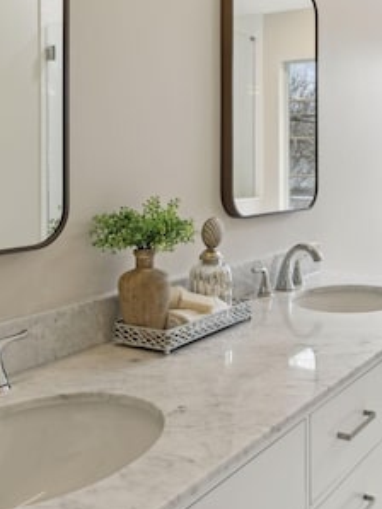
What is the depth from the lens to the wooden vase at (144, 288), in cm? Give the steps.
Opposite edges: (146, 248), (146, 327)
True size across the line of sight ≈ 17.6 cm
Apparent size = 327 − 248 = 79 px
Focal length ≈ 630 px
Depth = focal length × true size / apparent size = 630 × 17.6 / 79 = 140.4 cm
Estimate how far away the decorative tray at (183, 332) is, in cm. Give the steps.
Opposite edges: (113, 339), (251, 318)
True size across the line of sight ≈ 30.9 cm
Apparent size = √((251 − 113)² + (339 − 318)²) = 140 px
Depth = focal length × true size / apparent size = 630 × 30.9 / 140 = 139.1 cm
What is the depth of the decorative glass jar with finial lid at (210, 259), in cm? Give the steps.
Opposite edges: (210, 216), (210, 297)
True size across the line of sight ≈ 20.7 cm
Apparent size = 297 − 216 = 81 px
Depth = focal length × true size / apparent size = 630 × 20.7 / 81 = 161.0 cm
